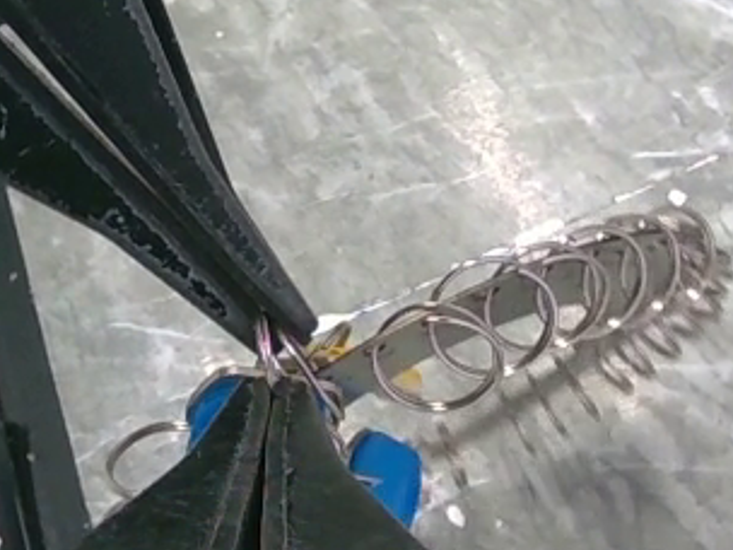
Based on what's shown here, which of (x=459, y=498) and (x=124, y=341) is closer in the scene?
(x=459, y=498)

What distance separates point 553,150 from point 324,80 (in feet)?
0.335

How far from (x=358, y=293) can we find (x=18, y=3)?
26.6cm

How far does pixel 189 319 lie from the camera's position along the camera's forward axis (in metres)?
0.384

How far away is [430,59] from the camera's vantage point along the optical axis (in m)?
0.400

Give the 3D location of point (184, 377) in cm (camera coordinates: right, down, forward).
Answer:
(-7.3, 4.1, 37.6)

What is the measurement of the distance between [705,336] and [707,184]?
0.058 m

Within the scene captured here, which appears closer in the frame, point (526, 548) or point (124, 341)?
point (526, 548)

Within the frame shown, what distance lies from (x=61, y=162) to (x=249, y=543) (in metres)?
0.063

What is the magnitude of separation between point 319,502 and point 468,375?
10.31 inches

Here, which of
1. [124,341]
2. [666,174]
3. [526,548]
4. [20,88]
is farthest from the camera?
[124,341]

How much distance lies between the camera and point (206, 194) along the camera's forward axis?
5.44 inches

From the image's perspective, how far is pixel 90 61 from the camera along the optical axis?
0.396 ft

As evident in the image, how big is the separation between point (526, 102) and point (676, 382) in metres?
0.124

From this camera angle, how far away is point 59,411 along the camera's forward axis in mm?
386

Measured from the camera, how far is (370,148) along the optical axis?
39.2 centimetres

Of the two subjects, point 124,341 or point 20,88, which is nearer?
point 20,88

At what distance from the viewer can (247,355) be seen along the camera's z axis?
0.373 meters

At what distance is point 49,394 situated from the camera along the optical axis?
1.277 ft

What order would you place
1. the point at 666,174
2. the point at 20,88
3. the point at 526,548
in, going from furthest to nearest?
the point at 666,174 → the point at 526,548 → the point at 20,88

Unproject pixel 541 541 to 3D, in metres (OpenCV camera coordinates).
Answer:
(0.060, 0.092, 0.330)

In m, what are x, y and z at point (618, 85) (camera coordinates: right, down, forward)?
(0.098, -0.074, 0.378)

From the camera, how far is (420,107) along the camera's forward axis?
0.393m
